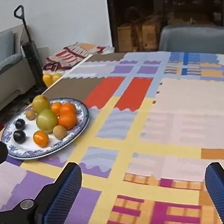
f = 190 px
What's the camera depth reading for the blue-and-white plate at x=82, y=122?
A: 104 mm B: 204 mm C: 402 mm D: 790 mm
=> C
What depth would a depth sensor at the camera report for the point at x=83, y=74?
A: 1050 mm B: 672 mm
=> B
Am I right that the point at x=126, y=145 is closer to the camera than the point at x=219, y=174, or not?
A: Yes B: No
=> B
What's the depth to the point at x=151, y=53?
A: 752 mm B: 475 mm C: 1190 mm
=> A
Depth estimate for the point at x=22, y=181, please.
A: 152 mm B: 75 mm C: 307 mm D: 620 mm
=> C
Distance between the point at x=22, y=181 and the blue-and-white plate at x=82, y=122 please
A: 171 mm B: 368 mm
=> A
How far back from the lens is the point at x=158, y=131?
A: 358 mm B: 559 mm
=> A
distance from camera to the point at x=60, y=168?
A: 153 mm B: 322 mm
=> B
